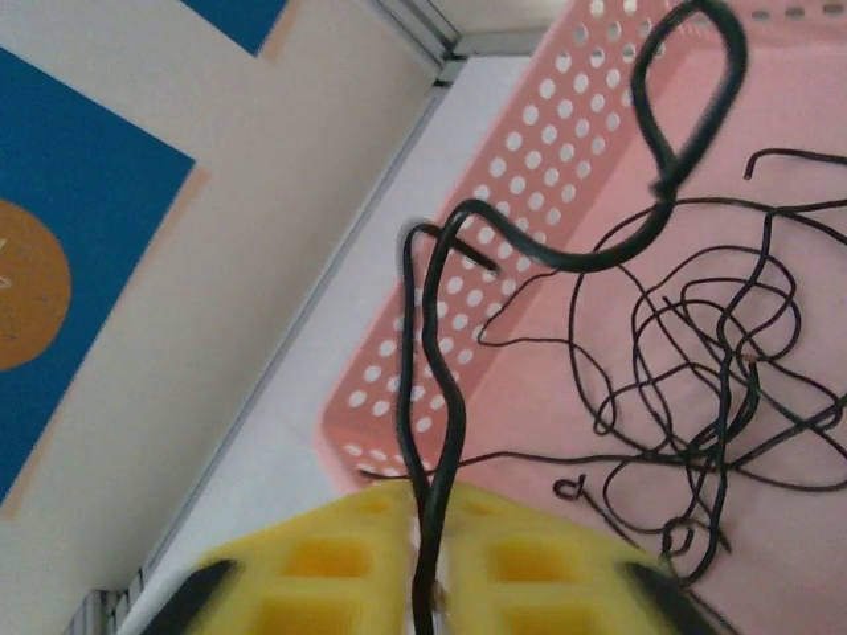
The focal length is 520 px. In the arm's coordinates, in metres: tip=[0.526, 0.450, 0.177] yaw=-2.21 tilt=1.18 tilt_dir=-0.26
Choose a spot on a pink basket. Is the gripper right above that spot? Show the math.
Pink basket: pixel (530, 199)
Going straight down, the gripper lands at: (701, 575)
Error right in the picture ≈ -0.026 m
Error up in the picture ≈ 0.174 m
Picture right, in the arm's axes = (cos(yaw), sin(yaw)) = (cos(-2.21), sin(-2.21)) = (-0.597, -0.803)
Picture up, in the arm's axes = (-sin(yaw), cos(yaw)) = (0.803, -0.597)
Move = error right × picture right + error up × picture up = -0.026 × (-0.597, -0.803) + 0.174 × (0.803, -0.597) = (0.155, -0.083) m
Goal = tip + move = (0.526, 0.450) + (0.155, -0.083) = (0.681, 0.367) m
Distance to move = √(0.155² + (-0.083)²) = 0.176 m
Lined up (within 0.02 m)? 0.176 ≥ 0.02, so no
